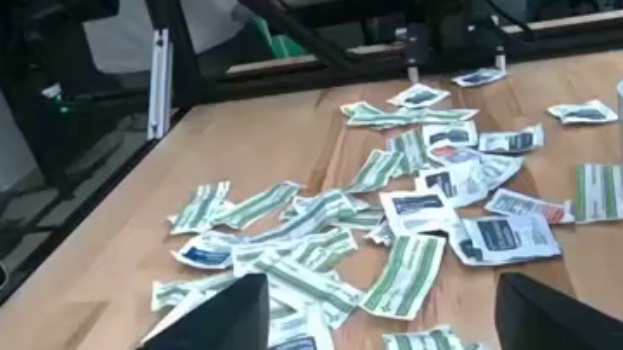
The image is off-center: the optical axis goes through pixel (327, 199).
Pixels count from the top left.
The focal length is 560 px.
What is the vector from the point where the gripper's fingertips close together to the green-and-white strip packet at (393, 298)? Camera axes: x right, y down, z forward. Unit: centimetres.
(2.5, 3.9, 22.7)
